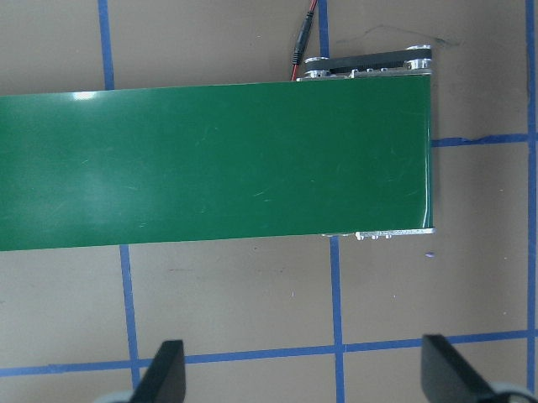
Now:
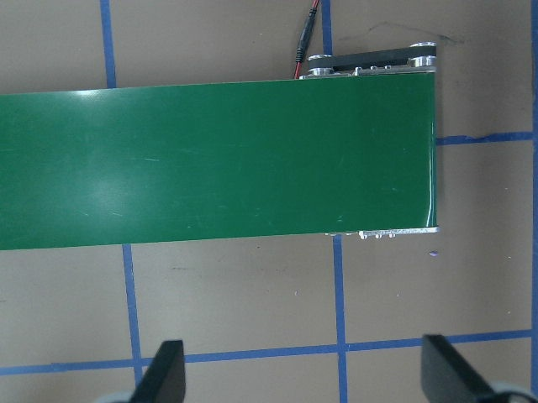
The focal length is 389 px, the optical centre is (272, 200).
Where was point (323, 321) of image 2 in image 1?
[320, 322]
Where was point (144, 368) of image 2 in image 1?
[141, 369]
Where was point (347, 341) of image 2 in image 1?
[344, 342]
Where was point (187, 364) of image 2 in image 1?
[186, 365]
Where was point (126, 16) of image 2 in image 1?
[124, 18]
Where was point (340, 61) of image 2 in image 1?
[337, 64]
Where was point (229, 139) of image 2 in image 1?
[226, 141]
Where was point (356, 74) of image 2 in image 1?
[352, 76]
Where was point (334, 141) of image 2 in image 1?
[330, 143]
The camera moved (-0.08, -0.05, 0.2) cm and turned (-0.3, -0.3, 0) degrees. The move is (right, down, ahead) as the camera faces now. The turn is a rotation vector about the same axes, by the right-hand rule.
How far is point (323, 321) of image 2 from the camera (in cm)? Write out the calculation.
Match in image 1: (320, 322)
Lens distortion: small
Without the rotation = (320, 322) rotated by (0.3, 0.3, 0) degrees = (322, 320)
Shift in x = 322 − 323 = -1 px, too small to triangulate
Depth ≈ 46.8 cm
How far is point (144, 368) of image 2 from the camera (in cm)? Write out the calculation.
Match in image 1: (141, 369)
Lens distortion: small
Without the rotation = (141, 369) rotated by (0.3, 0.3, 0) degrees = (144, 366)
Shift in y = 366 − 368 = -2 px, too small to triangulate
Depth ≈ 46.9 cm
